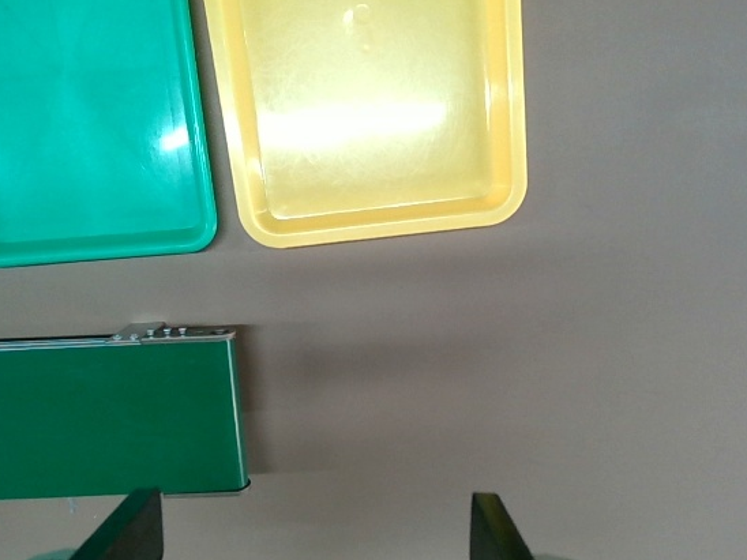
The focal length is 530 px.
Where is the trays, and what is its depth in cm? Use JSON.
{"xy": [367, 222], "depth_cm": 49.0}
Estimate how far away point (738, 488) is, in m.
0.58
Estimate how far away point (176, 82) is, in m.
0.48
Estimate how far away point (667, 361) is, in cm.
54.6
